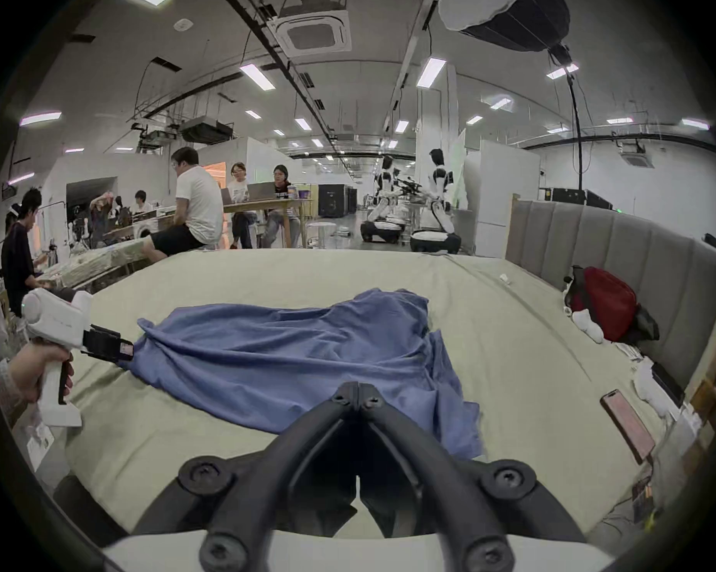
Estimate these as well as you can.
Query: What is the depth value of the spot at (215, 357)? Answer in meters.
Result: approximately 0.289 meters
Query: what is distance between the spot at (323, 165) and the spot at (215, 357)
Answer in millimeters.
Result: approximately 8449 millimeters
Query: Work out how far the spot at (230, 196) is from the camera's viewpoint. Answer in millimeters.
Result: approximately 2105 millimeters
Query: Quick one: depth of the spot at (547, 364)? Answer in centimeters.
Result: approximately 29.5 centimeters
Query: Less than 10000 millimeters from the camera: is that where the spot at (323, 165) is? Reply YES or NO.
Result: YES
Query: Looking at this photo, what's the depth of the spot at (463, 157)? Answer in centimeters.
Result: approximately 289.1 centimeters
